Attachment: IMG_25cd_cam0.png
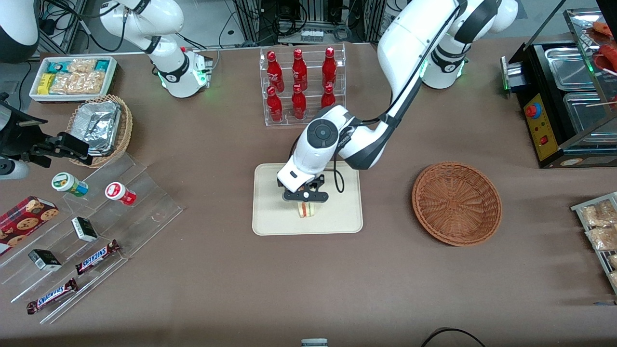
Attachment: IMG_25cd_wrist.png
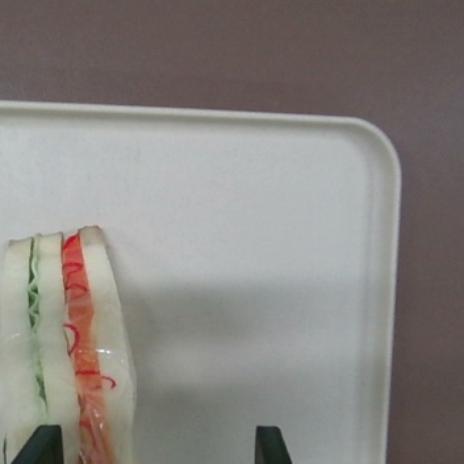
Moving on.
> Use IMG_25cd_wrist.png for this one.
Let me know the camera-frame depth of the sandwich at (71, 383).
206 millimeters.
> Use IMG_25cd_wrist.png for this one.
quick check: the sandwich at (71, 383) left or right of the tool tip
Left.
